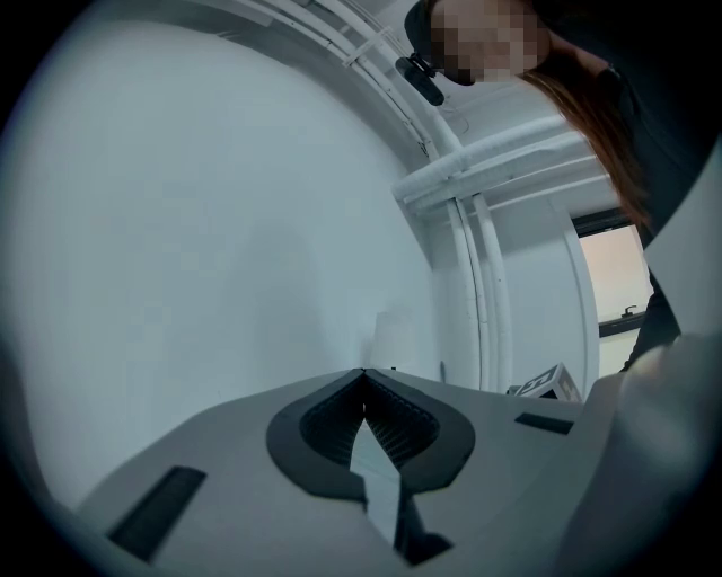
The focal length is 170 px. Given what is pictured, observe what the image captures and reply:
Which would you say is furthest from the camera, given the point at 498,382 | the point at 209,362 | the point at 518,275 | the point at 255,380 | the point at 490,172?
the point at 518,275

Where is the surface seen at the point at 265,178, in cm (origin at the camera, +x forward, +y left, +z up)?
(44.7, 30.6, 35.1)

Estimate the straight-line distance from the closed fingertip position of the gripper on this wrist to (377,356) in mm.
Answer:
446

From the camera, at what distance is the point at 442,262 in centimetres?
129.2

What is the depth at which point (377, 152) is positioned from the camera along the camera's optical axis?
1.03 m

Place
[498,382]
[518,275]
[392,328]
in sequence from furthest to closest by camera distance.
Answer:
[518,275]
[498,382]
[392,328]

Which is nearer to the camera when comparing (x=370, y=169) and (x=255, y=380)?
(x=255, y=380)

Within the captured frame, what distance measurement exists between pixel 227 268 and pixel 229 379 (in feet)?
0.87

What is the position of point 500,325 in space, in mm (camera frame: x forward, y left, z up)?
(763, -752, -202)

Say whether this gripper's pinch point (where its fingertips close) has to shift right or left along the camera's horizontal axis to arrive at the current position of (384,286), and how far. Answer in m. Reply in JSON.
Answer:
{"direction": "right", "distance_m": 0.099}

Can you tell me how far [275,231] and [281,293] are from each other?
18.6 centimetres

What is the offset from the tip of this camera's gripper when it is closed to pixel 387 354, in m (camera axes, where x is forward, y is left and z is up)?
(0.394, -0.072, -0.153)

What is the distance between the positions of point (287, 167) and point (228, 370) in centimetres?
65.9

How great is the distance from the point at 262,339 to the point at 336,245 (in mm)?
411

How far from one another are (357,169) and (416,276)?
2.410 feet

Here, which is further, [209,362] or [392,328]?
[392,328]

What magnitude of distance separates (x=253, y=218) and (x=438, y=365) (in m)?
1.38

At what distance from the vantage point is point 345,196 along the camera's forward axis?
0.71 meters

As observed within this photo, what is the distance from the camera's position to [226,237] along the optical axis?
0.36 metres

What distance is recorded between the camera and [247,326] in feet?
1.21

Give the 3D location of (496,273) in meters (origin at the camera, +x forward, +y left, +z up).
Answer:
(0.818, -0.770, 0.084)

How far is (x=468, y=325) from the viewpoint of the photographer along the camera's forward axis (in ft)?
2.94

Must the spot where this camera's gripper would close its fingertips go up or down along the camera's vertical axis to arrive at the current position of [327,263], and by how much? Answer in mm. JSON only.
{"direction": "up", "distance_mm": 141}

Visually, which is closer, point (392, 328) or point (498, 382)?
point (392, 328)

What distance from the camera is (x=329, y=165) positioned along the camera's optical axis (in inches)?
26.30

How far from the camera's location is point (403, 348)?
0.51 m

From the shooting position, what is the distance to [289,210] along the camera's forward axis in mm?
502
